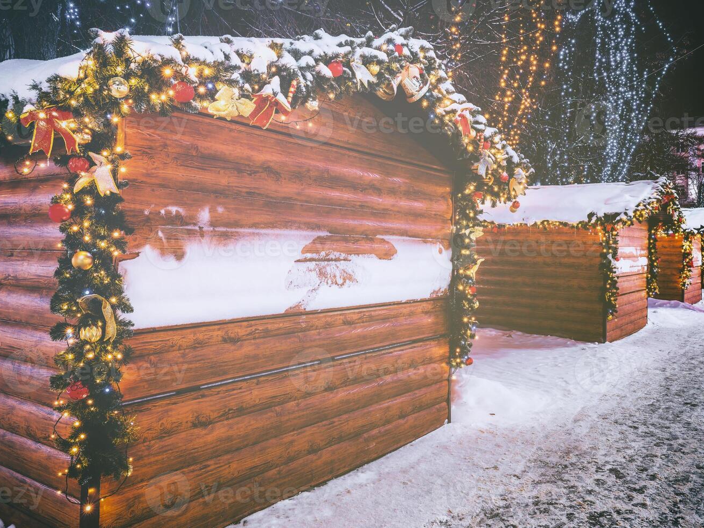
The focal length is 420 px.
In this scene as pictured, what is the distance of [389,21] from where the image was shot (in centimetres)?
1164

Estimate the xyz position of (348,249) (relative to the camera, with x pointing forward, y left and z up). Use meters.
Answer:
(4.15, 0.03, 0.14)

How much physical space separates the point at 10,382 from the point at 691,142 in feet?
135

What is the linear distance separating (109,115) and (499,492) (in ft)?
14.5

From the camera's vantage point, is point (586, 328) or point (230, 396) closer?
point (230, 396)

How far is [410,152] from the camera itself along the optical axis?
4839mm

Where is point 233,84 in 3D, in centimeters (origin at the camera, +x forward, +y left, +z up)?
(267, 76, 115)

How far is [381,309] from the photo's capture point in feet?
14.9

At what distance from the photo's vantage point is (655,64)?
1997 cm

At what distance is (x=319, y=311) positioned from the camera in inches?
153

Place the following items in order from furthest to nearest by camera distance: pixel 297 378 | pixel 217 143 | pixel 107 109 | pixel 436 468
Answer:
pixel 436 468
pixel 297 378
pixel 217 143
pixel 107 109

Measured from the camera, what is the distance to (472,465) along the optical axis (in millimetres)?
4481

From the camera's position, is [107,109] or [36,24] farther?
[36,24]

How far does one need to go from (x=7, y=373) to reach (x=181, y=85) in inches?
99.6

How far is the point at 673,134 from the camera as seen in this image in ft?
86.7

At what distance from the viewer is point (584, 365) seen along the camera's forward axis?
8686 mm

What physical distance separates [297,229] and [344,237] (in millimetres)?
597

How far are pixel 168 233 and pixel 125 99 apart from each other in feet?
2.83

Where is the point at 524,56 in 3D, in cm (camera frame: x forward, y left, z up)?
(1569, -645, 777)

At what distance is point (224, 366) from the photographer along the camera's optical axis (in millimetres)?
3169

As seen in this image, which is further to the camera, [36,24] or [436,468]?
[36,24]

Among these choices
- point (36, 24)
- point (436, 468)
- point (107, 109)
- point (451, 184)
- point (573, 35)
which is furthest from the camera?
point (573, 35)

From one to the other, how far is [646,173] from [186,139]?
81.6 ft
